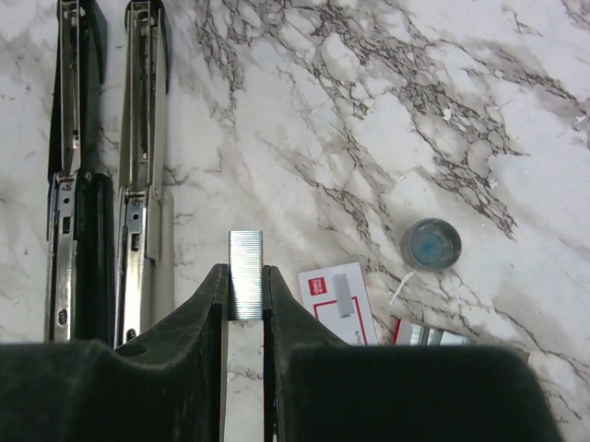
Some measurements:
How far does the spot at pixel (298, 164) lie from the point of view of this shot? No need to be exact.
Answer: 11 inches
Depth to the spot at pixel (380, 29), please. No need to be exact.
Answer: 12 inches
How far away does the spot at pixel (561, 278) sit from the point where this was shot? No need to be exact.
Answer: 10 inches
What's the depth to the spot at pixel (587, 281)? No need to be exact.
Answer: 10 inches
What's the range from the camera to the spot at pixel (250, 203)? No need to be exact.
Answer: 10 inches
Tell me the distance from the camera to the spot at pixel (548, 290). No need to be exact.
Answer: 10 inches
